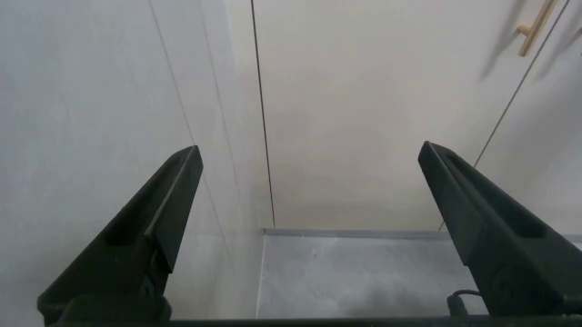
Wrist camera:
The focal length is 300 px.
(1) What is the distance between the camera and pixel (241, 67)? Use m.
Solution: approx. 0.426 m
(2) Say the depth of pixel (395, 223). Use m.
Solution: approx. 0.696 m
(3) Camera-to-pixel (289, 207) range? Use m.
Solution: approx. 0.655 m
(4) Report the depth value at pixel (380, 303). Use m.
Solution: approx. 0.695 m
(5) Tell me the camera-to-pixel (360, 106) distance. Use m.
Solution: approx. 0.470 m
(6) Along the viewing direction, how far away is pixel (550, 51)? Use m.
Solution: approx. 0.403 m
